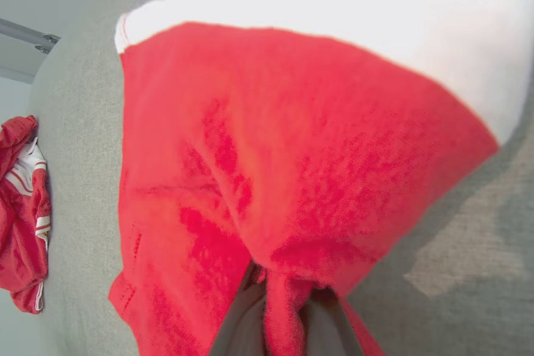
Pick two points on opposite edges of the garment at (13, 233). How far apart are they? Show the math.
Physical size ≈ 26.2 cm
Edges: (2, 125), (21, 310)
Size in pixels = √((21 − 2)² + (310 − 125)²) = 186 px
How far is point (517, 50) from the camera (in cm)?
8.6
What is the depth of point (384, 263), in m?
0.11
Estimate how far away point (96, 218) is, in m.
0.27
